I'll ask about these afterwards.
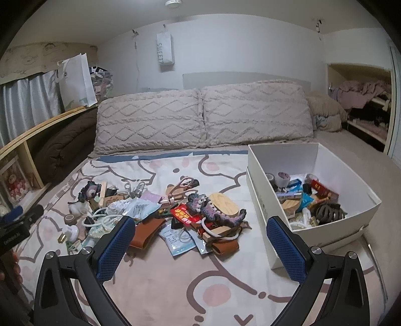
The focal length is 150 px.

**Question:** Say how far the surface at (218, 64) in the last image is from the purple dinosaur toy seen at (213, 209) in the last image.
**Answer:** ~1174mm

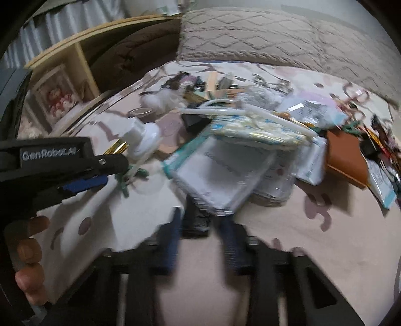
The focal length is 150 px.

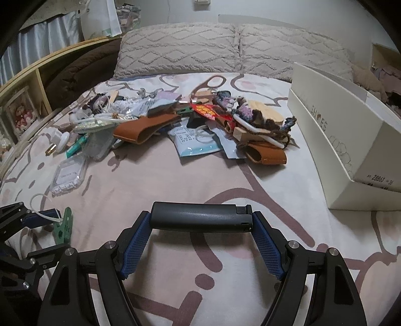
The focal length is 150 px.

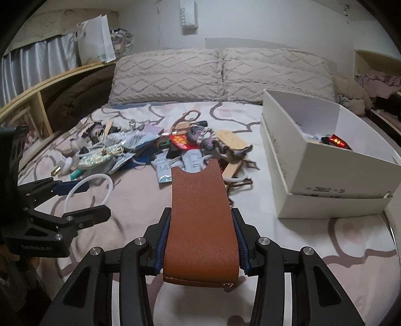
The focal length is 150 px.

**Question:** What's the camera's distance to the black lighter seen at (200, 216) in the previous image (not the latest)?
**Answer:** ~107mm

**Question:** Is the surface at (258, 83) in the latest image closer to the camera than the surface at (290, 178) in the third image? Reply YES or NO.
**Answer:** NO

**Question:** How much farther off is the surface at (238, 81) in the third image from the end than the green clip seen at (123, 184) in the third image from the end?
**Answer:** ~162mm

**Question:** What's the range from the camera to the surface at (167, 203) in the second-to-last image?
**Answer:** ~118mm

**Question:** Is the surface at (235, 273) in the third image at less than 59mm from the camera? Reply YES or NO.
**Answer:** NO

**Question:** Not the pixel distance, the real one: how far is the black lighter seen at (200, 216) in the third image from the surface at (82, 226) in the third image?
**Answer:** ~131mm

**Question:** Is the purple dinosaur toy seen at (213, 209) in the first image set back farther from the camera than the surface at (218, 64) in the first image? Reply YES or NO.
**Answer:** NO

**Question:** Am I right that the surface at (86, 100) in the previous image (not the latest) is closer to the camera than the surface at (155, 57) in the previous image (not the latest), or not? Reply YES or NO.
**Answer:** YES

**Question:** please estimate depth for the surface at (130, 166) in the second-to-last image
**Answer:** ~184mm

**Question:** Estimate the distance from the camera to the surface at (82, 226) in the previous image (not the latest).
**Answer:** ~122mm

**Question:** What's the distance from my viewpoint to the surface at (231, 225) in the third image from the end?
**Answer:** ~98mm

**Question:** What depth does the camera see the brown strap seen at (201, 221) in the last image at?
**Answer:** ~100mm

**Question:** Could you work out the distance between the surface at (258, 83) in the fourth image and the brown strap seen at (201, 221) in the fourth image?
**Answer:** ~768mm

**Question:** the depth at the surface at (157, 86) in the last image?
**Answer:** ~684mm

